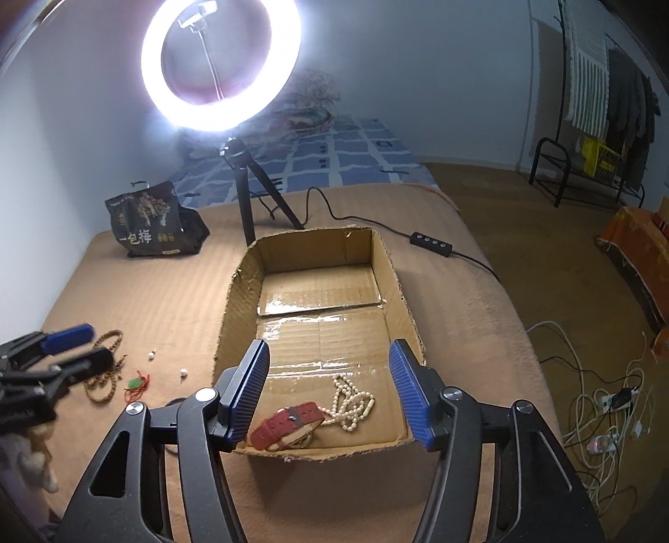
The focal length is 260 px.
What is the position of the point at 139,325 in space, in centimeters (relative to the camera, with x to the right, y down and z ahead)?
(-30.1, 7.5, 32.3)

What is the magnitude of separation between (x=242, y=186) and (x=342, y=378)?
0.301 meters

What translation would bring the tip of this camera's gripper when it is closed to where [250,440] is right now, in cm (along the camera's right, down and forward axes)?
(-6.5, 9.5, 4.2)

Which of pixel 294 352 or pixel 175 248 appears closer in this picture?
pixel 294 352

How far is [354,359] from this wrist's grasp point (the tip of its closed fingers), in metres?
0.145

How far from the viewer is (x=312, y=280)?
0.350 m

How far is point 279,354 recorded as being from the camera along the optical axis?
274 mm

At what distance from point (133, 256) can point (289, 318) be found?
446 mm

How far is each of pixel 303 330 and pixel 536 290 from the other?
875 mm

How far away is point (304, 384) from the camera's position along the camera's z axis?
245 mm

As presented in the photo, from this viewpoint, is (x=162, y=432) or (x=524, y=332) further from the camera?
(x=524, y=332)

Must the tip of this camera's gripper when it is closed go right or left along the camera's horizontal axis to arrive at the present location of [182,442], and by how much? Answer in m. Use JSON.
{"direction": "left", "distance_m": 0.041}

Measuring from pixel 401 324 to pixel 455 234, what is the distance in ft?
0.857

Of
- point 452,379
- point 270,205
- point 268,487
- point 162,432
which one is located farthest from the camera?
point 270,205

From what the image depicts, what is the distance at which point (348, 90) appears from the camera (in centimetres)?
122.8

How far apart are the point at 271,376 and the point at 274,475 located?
0.107 metres

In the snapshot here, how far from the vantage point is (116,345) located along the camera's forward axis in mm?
293

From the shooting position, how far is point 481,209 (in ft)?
3.595

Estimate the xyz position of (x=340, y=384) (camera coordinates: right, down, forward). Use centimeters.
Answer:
(1.1, 10.6, 24.0)

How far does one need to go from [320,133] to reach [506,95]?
4.500ft

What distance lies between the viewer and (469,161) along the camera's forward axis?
1507mm

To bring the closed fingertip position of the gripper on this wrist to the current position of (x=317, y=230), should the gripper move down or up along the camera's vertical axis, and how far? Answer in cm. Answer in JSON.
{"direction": "up", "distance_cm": 9.8}

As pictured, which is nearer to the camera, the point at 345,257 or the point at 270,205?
the point at 345,257

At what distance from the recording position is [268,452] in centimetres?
15.5

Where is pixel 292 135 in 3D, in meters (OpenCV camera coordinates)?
(-0.159, -0.626, 1.002)

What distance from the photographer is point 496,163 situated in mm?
1476

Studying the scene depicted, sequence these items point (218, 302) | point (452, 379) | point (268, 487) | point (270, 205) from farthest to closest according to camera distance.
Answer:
1. point (270, 205)
2. point (218, 302)
3. point (452, 379)
4. point (268, 487)
